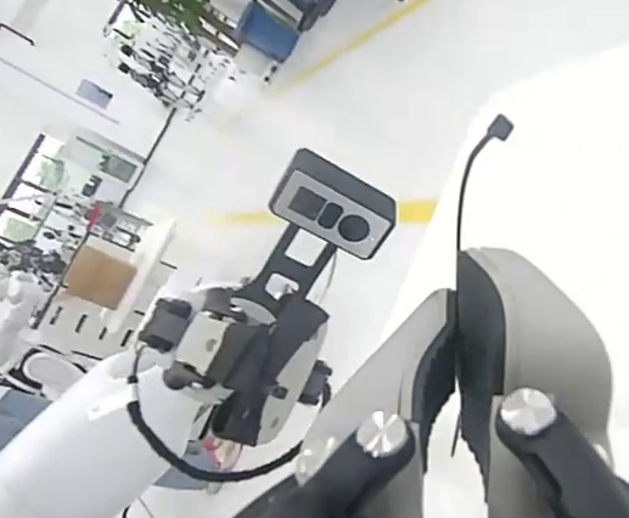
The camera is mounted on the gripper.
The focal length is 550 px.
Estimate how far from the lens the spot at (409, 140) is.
261 centimeters from the camera.
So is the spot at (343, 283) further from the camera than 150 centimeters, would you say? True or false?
true
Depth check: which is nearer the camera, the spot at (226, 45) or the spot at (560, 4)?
The spot at (560, 4), by the look of it.
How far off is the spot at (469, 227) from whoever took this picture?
The camera is 59 centimeters from the spot at (469, 227).
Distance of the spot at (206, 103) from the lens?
689 centimeters, roughly.
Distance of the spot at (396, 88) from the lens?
The spot at (396, 88) sits about 304 centimeters away.
